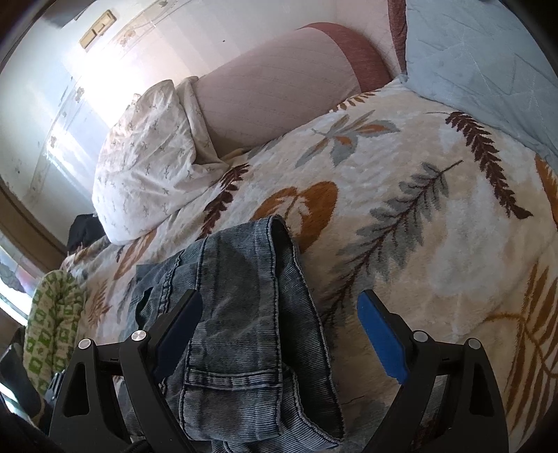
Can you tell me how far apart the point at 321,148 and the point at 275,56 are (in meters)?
0.26

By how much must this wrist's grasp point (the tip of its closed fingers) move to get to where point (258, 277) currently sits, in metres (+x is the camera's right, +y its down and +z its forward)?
(-0.016, 0.001, 0.044)

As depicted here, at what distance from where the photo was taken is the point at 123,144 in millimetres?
387

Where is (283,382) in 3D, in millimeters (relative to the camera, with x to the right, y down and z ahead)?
(4, 91, 107)

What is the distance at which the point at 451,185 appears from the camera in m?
0.16

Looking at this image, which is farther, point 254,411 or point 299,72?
point 299,72

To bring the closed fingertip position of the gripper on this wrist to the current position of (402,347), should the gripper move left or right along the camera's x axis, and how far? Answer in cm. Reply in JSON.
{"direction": "right", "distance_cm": 4.5}

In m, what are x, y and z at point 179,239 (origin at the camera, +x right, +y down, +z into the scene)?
(-0.162, 0.012, 0.329)

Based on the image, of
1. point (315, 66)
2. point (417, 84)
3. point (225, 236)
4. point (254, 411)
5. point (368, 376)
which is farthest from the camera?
point (315, 66)

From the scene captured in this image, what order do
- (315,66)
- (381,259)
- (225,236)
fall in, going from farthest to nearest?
(315,66), (225,236), (381,259)

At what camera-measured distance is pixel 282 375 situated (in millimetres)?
108

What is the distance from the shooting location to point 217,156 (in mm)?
429

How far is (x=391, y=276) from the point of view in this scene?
0.15 m

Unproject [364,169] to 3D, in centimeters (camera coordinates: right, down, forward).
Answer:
(10.2, -7.3, 22.9)

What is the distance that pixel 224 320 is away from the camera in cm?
14.1

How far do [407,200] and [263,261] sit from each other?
146 millimetres

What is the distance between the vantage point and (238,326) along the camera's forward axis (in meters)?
0.14

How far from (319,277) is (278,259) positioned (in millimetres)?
40

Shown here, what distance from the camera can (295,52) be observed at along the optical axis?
1.105 feet

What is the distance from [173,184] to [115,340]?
1.011 feet

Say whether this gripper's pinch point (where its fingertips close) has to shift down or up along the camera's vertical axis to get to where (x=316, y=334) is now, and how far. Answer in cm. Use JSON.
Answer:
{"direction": "down", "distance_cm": 3.1}

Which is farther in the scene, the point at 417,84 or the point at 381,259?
the point at 417,84

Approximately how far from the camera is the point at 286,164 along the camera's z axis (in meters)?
0.32

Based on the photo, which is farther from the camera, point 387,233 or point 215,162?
point 215,162

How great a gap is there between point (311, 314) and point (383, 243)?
86 millimetres

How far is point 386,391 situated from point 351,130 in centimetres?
33.5

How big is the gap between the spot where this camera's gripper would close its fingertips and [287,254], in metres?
0.05
